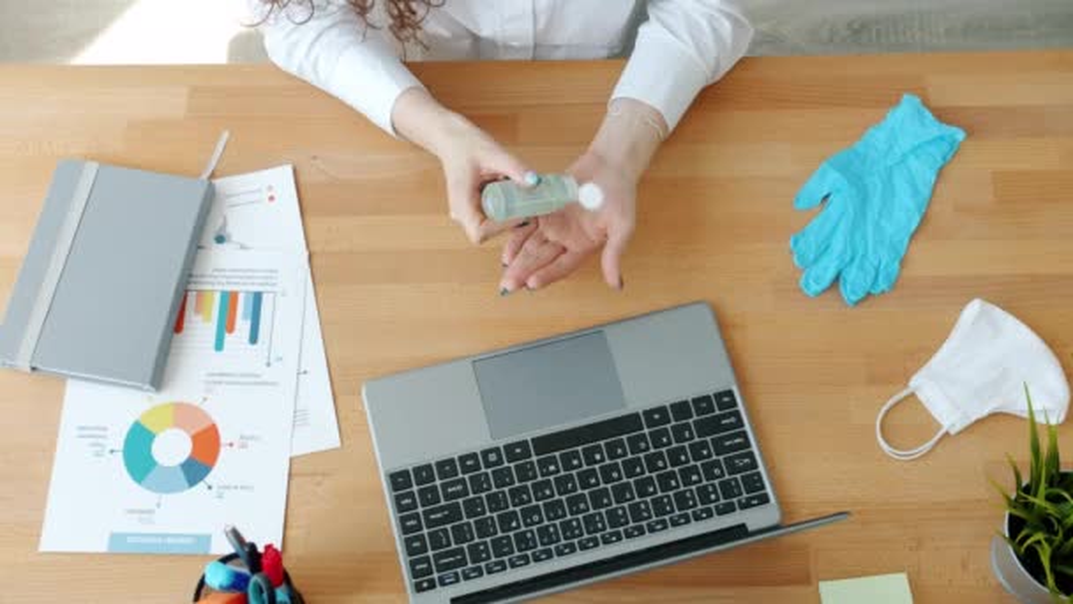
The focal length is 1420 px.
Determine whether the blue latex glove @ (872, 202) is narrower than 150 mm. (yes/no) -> yes
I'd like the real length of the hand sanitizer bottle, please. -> 90 mm
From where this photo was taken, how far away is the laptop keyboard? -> 1039 mm
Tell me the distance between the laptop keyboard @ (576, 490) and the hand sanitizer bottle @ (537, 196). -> 217 mm
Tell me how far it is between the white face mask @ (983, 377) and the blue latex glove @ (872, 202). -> 166 mm
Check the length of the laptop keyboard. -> 261 mm
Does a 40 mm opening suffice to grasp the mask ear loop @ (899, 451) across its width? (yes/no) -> no
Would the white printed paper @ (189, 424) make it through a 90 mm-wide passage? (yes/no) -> no
